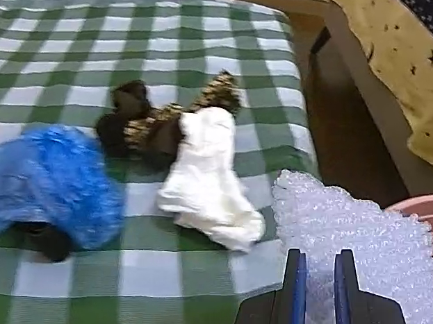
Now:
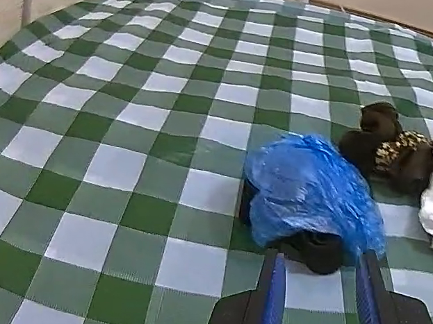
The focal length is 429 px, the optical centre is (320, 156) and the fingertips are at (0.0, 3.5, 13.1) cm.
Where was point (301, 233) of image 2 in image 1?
[15, 224]
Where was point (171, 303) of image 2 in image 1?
out of view
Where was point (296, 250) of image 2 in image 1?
[31, 241]
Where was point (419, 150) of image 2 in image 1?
[167, 123]
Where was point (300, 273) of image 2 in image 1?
[37, 262]
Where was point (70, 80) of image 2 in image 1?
out of view
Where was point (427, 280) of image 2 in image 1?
[163, 259]
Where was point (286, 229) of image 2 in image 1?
[2, 222]
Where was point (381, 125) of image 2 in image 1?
[123, 104]
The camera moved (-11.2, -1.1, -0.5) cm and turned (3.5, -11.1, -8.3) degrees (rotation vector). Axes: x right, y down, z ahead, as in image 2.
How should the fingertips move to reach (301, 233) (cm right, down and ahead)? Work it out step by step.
In image 1: (15, 224)
Lens distortion: too large to triangulate
Depth ~ 21.0 cm
Right of the camera = (x - centre x) * depth / focal length = (301 - 320) * 21.0 / 429 = -0.9 cm
Down from the camera = (y - centre y) * depth / focal length = (233 - 156) * 21.0 / 429 = 3.8 cm
Offset = (right, down, depth) - fingertips = (-0.9, 3.8, 21.0) - (0.0, 3.5, 13.1) = (-0.9, 0.3, 7.9) cm
Is that point where the fingertips would close? no
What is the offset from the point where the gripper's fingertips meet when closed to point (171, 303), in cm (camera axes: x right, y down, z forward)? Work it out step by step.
In image 1: out of view, so can't triangulate
Depth ~ 18.4 cm
Right of the camera ~ -7.0 cm
Down from the camera ~ 6.9 cm
Offset = (right, down, depth) - fingertips = (-7.0, 6.9, 18.4) - (0.0, 3.5, 13.1) = (-7.0, 3.4, 5.3) cm
Is that point where the fingertips would close? no
